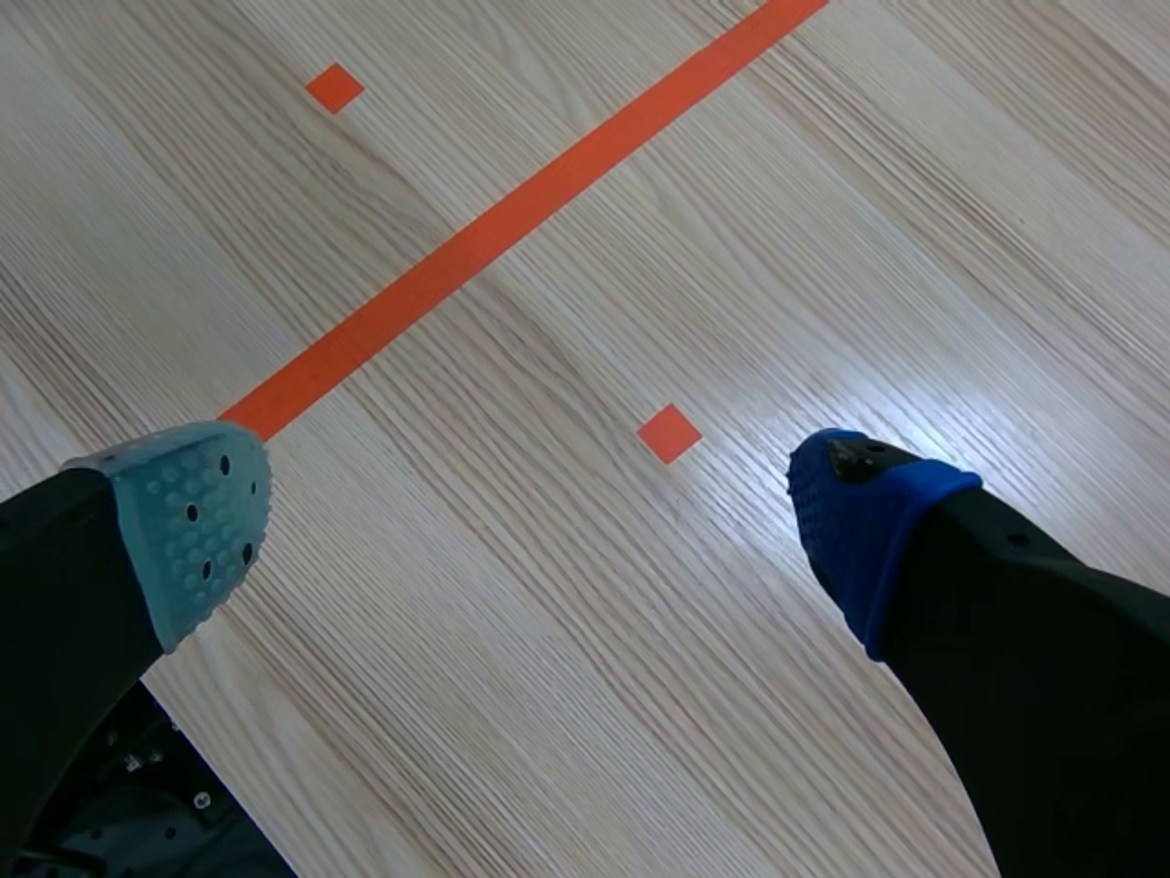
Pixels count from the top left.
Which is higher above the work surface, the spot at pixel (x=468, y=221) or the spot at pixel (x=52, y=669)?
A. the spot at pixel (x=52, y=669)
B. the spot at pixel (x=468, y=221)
A
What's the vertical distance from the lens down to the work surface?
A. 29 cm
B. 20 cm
A
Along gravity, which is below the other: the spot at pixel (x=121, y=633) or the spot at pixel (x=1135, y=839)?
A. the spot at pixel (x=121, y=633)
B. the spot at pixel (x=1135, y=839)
A
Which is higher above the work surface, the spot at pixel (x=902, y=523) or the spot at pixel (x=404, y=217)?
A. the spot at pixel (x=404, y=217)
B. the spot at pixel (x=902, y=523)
B
